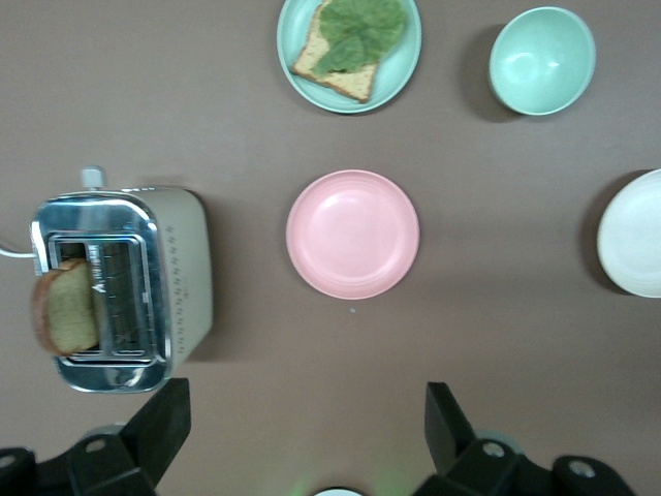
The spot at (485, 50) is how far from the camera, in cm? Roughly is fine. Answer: 57 centimeters
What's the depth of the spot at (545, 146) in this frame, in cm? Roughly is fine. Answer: 60 centimeters
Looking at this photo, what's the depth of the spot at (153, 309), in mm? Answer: 481 millimeters
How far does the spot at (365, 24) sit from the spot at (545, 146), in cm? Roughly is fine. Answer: 32 centimeters
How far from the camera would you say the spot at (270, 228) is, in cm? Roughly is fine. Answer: 63 centimeters
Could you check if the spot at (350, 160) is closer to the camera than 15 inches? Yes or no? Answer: no
